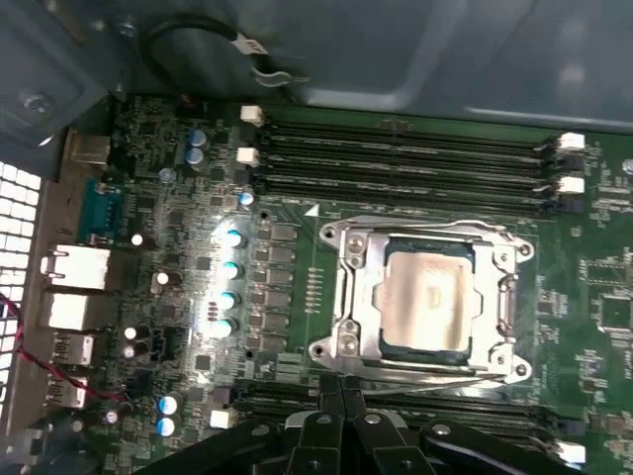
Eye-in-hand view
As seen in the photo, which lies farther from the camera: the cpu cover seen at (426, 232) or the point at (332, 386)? My answer is the cpu cover seen at (426, 232).
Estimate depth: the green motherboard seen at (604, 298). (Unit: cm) The depth is 18.5 cm.
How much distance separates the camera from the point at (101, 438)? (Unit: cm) Somewhere near 17.8 cm.
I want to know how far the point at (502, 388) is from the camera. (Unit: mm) It's 180 mm away.
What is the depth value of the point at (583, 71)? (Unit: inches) I'd say 5.9 in.
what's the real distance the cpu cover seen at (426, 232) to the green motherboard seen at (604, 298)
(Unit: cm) It's about 9.1 cm.
